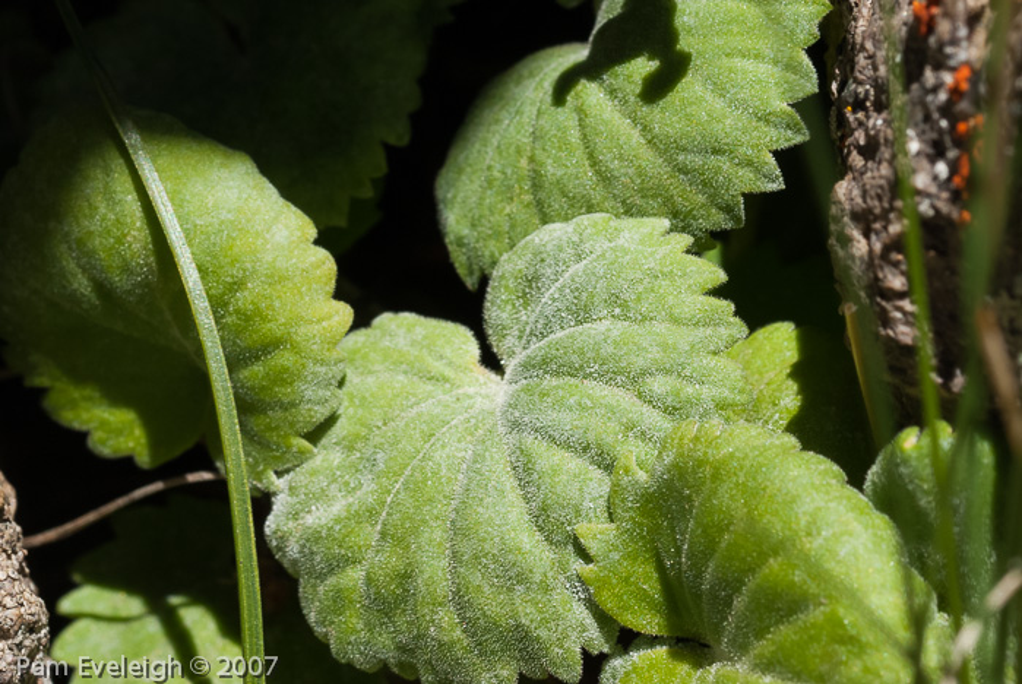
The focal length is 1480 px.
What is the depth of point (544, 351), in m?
0.143
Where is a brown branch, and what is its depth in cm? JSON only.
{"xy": [117, 506], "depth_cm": 15.8}
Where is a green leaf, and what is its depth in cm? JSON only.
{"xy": [918, 510], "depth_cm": 11.6}
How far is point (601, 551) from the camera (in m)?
0.130
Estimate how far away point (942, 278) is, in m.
0.118
